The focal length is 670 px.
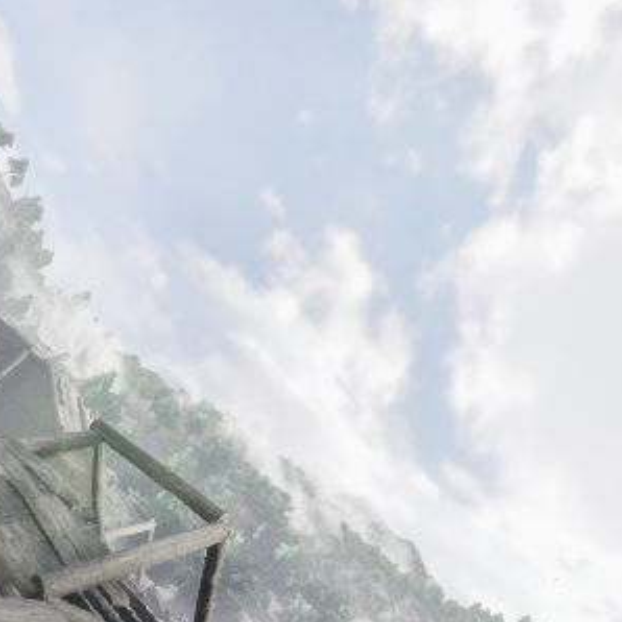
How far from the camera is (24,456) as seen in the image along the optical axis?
50.7 feet

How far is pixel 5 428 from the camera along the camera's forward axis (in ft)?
141

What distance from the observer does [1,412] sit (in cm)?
4375

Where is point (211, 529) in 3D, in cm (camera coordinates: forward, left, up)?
(1574, 231, -494)

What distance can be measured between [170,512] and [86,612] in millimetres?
35809

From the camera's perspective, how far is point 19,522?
1336 centimetres

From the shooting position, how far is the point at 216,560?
1648 centimetres

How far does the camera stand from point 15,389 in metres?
44.7

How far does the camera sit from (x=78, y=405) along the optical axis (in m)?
48.7

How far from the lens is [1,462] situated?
587 inches

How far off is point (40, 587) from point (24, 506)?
256 centimetres

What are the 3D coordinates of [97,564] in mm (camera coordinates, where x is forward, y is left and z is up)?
(12844, 4027, -4687)

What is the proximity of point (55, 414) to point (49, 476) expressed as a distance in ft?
98.5

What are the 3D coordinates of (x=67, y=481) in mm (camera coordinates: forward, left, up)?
(18366, 6604, -4523)

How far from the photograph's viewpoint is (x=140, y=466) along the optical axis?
17673 millimetres
